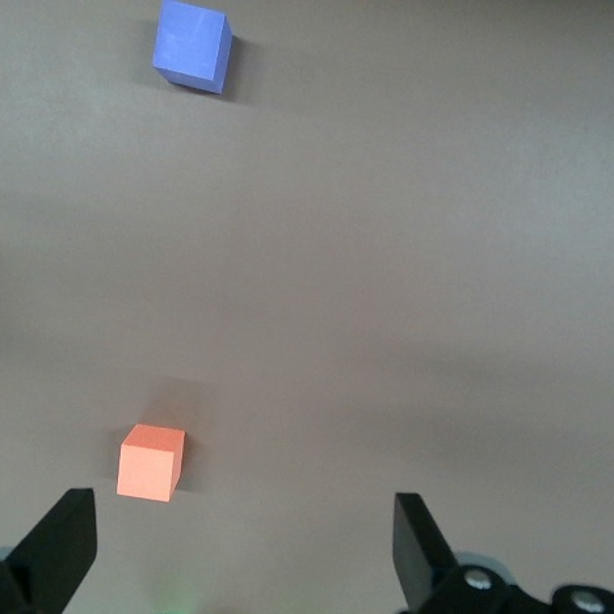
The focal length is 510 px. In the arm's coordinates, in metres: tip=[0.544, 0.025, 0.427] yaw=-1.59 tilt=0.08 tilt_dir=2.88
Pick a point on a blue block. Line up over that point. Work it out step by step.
Blue block: at (193, 45)
Going straight down, the gripper lands at: (276, 296)
Offset right in the picture ~ -0.074 m
Offset up in the picture ~ 0.250 m
Picture right, in the arm's axes = (cos(yaw), sin(yaw)) = (cos(-1.59), sin(-1.59)) = (-0.019, -1.000)
Picture up, in the arm's axes = (-sin(yaw), cos(yaw)) = (1.000, -0.019)
Move = offset right * picture right + offset up * picture up = -0.074 * (-0.019, -1.000) + 0.250 * (1.000, -0.019) = (0.251, 0.069) m
New position = tip + move = (0.544, 0.025) + (0.251, 0.069) = (0.795, 0.094) m
Distance to move = sqrt(0.251**2 + 0.069**2) = 0.260 m
Lined up before moving (within 0.02 m)? 0.260 >= 0.02, so no
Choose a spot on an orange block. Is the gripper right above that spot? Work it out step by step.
Orange block: at (152, 449)
Going straight down, the gripper lands at: (276, 296)
Offset right in the picture ~ -0.139 m
Offset up in the picture ~ -0.163 m
Picture right, in the arm's axes = (cos(yaw), sin(yaw)) = (cos(-1.59), sin(-1.59)) = (-0.019, -1.000)
Picture up, in the arm's axes = (-sin(yaw), cos(yaw)) = (1.000, -0.019)
Move = offset right * picture right + offset up * picture up = -0.139 * (-0.019, -1.000) + (-0.163) * (1.000, -0.019) = (-0.160, 0.142) m
New position = tip + move = (0.544, 0.025) + (-0.160, 0.142) = (0.384, 0.167) m
Distance to move = sqrt((-0.160)**2 + 0.142**2) = 0.214 m
Lined up (within 0.02 m)? 0.214 >= 0.02, so no
